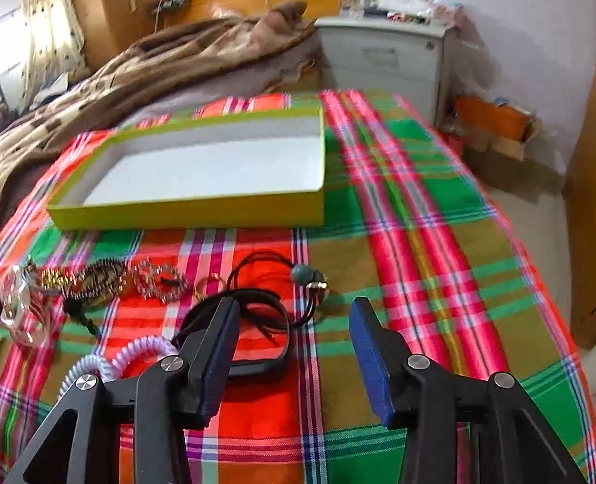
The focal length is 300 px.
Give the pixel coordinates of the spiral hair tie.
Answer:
(125,357)

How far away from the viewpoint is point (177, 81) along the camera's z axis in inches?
23.10

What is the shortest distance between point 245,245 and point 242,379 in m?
0.101

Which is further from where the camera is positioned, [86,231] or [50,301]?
[86,231]

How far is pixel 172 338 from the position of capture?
0.157 meters

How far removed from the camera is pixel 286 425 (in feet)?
0.411

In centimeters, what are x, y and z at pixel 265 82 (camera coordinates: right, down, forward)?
(-9.0, -44.7, 75.2)

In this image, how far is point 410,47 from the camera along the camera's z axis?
0.666 m

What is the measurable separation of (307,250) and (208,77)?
2.029 ft

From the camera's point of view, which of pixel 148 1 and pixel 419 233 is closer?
pixel 419 233

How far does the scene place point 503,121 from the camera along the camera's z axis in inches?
32.11

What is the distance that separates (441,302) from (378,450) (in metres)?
0.096

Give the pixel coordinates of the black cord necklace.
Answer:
(265,312)

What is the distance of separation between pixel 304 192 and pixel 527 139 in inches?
43.39

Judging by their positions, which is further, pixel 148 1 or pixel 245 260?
pixel 148 1

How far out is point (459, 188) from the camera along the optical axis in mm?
234

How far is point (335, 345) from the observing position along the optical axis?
15.6 cm

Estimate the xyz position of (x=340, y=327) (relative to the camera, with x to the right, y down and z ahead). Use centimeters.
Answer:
(2.4, 4.9, 16.4)

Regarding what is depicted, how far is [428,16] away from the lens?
675 millimetres
